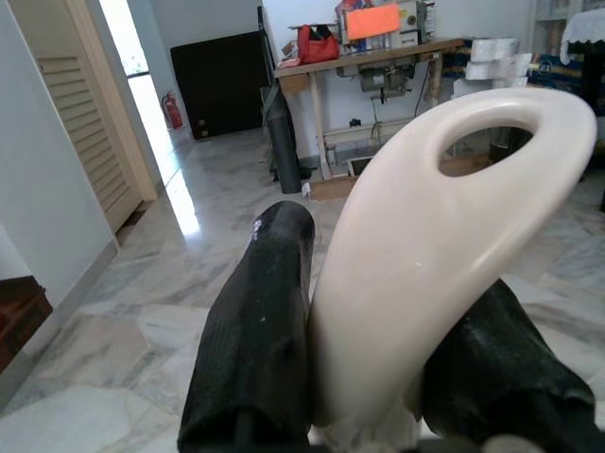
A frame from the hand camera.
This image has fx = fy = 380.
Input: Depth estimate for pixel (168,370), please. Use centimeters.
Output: Roughly 112.2 centimeters
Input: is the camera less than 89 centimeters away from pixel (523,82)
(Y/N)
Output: N
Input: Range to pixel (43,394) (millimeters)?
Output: Roughly 1120 millimeters
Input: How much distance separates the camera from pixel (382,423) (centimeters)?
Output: Roughly 6.2 centimeters
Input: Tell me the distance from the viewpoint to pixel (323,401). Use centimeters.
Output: Roughly 6.4 centimeters
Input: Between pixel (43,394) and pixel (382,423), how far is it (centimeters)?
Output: Roughly 139.5 centimeters
